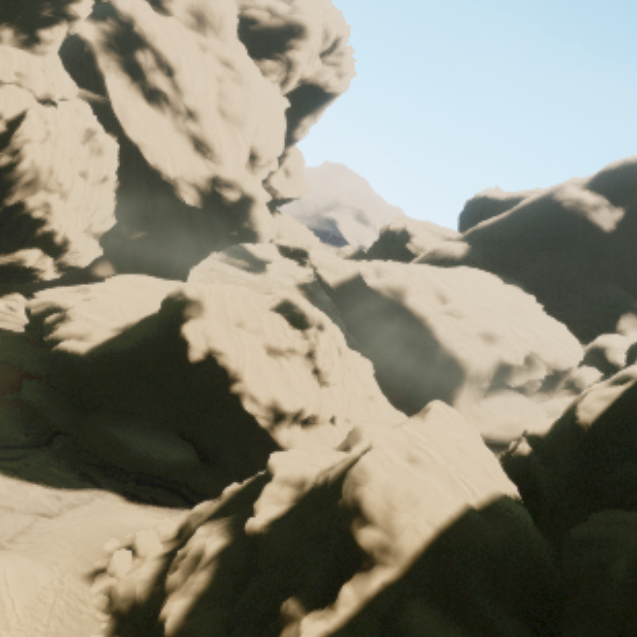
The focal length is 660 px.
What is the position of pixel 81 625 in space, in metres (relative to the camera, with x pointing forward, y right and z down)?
(29.02, -9.21, 12.29)

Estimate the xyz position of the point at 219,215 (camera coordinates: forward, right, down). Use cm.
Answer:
(7953, -1097, -1226)

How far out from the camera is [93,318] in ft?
154

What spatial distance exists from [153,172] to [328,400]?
40.8 meters

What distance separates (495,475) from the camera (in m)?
31.8

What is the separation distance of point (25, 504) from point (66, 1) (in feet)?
142

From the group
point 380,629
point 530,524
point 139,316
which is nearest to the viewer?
point 380,629

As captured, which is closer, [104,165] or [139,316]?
[139,316]

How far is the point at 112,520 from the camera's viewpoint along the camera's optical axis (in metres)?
36.4

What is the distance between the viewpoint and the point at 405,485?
26.9 metres

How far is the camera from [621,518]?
25713 millimetres

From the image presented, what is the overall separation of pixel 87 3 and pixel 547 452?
5335cm

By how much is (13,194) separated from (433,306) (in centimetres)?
4481

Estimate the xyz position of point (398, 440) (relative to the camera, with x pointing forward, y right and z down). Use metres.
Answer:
(28.93, 3.71, 5.28)

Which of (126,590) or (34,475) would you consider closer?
(126,590)

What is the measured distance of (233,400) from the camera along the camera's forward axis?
42.4 m

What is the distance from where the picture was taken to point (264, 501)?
1223 inches

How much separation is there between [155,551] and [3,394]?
59.8 ft

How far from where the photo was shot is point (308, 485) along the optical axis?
31.3m

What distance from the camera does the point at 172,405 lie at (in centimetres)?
4508

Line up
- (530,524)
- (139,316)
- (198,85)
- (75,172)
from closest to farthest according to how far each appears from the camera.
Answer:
(530,524), (139,316), (75,172), (198,85)

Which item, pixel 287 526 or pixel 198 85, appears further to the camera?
pixel 198 85

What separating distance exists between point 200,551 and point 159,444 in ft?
42.8
